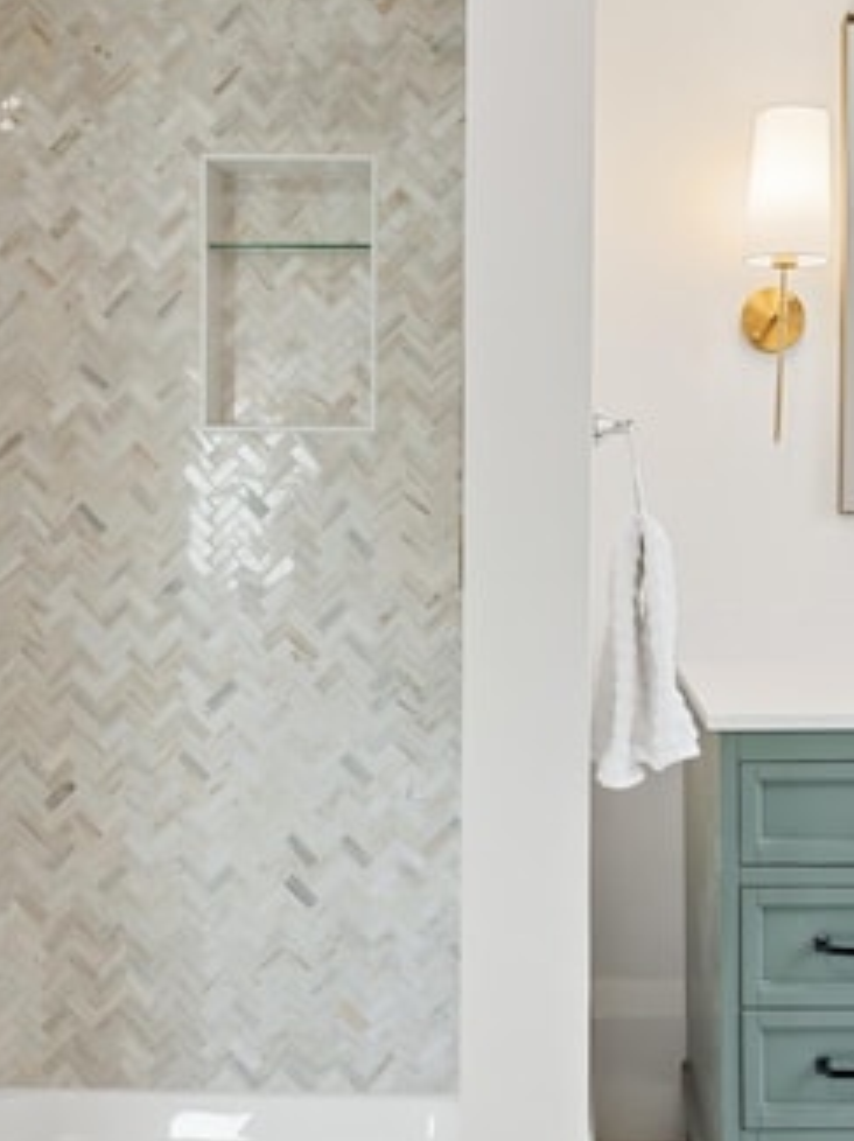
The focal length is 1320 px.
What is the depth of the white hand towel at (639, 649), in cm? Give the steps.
Edges: (637, 510), (637, 787)
Actual size ≈ 39.1 cm
Size in pixels = 787 − 510 = 277 px
Distance from the camera = focal length × actual size / size in pixels = 1320 × 39.1 / 277 = 186.3 cm
